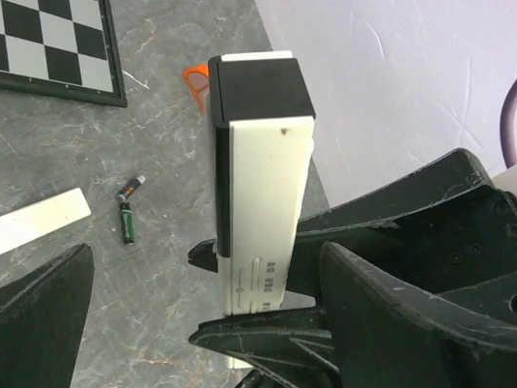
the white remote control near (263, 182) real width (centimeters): 2
